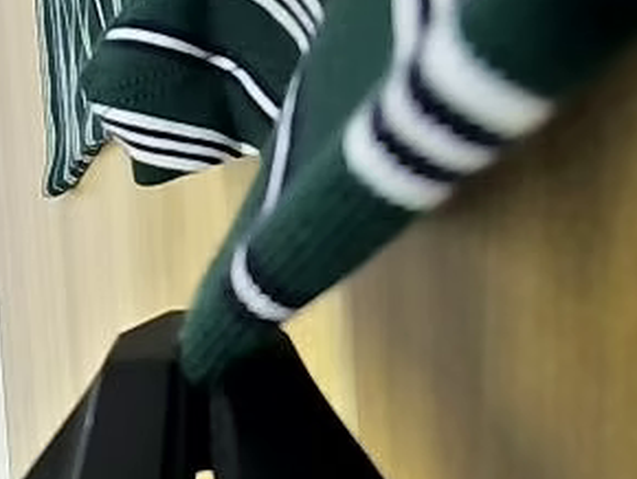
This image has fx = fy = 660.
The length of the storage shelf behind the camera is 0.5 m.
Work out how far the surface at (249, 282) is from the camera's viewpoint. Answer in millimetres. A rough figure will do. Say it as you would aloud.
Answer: Seventy-one millimetres
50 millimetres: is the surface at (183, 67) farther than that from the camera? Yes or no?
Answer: Yes
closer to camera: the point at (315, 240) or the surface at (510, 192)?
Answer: The point at (315, 240)
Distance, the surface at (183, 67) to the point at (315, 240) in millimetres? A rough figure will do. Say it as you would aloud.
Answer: Seventy millimetres
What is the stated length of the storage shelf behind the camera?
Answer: The stated length of the storage shelf is 0.5 m.
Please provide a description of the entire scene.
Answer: Dark green fabric with white and black stripes extends across the upper part of the view, and one fold of it reaches down to the black gripper at the bottom edge. More of the striped fabric lies bunched at the upper left. The surface beneath is light brown with a wood grain, and it appears darker and shaded on the right.
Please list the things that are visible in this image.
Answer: Striped green fabric, black gripper, wood-grained surface.
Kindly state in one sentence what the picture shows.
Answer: The picture shows a black gripper at the end of a raised fold of dark green knitted fabric with white and black stripes, above a wood-grained surface.
